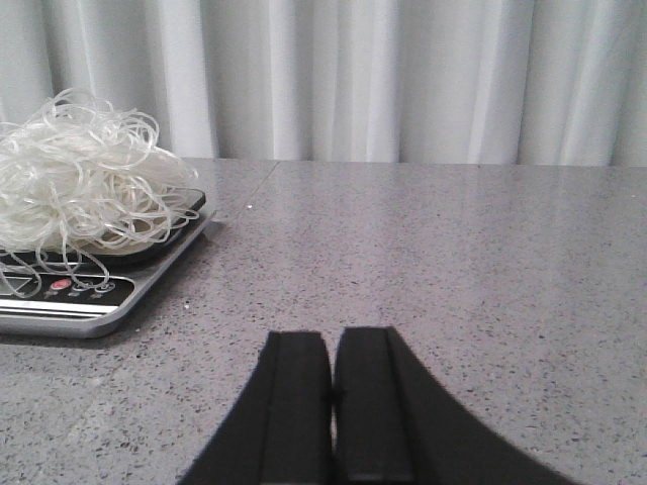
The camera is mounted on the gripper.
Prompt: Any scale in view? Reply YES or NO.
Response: YES

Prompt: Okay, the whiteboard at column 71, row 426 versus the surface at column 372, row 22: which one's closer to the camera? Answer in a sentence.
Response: I can't find the whiteboard in this picture.

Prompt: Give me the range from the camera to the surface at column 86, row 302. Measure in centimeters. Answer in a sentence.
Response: Measured from the camera, the surface at column 86, row 302 is 30.6 centimetres away.

